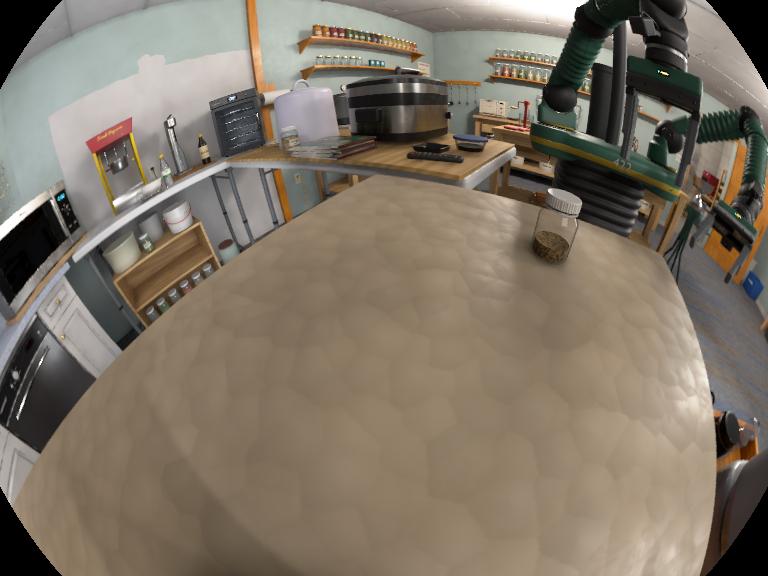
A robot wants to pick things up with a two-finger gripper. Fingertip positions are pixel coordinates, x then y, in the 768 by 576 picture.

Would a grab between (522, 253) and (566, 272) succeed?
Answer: No

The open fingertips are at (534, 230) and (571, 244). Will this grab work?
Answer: No

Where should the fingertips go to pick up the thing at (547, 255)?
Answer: [[526, 241], [571, 260]]

